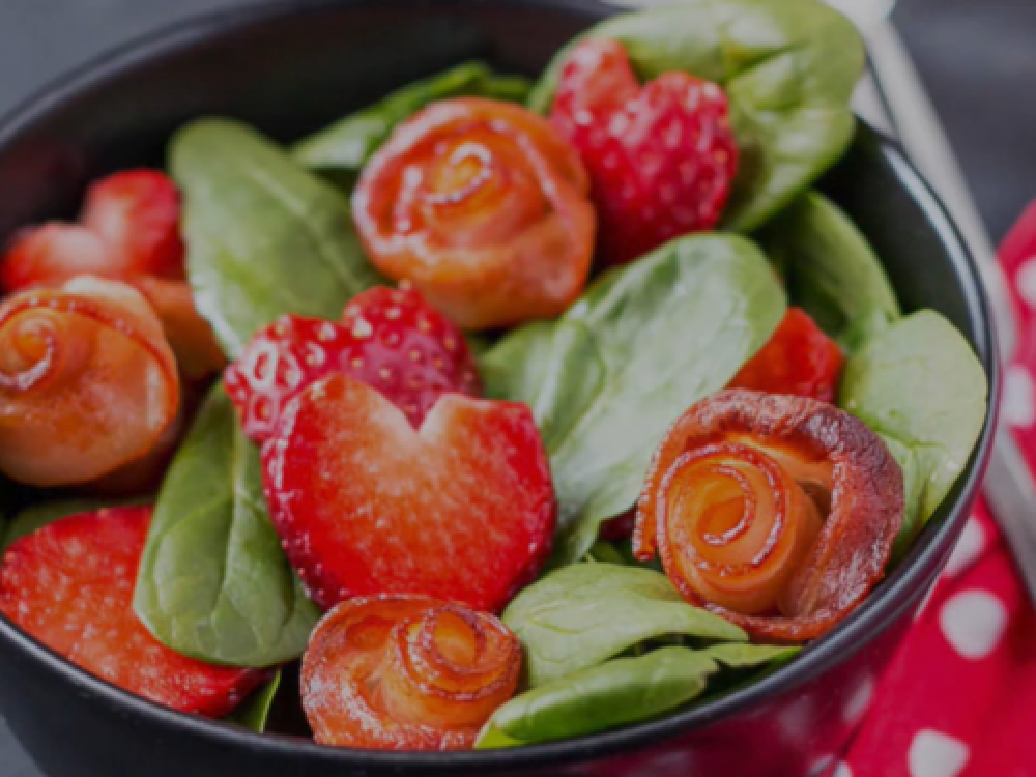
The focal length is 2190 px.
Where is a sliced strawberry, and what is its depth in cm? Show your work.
Position in the image: (409, 496)
Edge pixels: (264, 471), (552, 521)
Apparent span = √((552 − 264)² + (521 − 471)²) = 292 px
True span ≈ 3.7 cm
Distance = focal length × true span / apparent span = 2190 × 3.7 / 292 = 27.8 cm
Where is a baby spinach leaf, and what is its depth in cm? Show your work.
Position in the image: (635, 367)
Edge pixels: (552, 562), (746, 243)
Apparent span = √((746 − 552)² + (562 − 243)²) = 373 px
True span ≈ 5.0 cm
Distance = focal length × true span / apparent span = 2190 × 5.0 / 373 = 29.4 cm
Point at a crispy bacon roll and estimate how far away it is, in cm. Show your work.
Position in the image: (771, 512)
Edge pixels: (647, 477), (891, 545)
Apparent span = √((891 − 647)² + (545 − 477)²) = 253 px
True span ≈ 3.0 cm
Distance = focal length × true span / apparent span = 2190 × 3.0 / 253 = 26.0 cm
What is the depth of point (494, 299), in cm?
30.7
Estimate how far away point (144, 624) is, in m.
0.27
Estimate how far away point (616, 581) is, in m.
0.26
